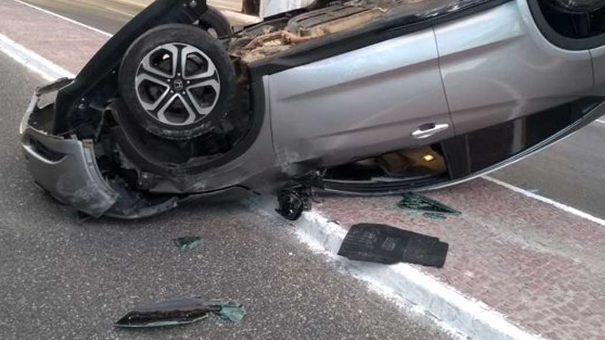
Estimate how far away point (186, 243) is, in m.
3.57
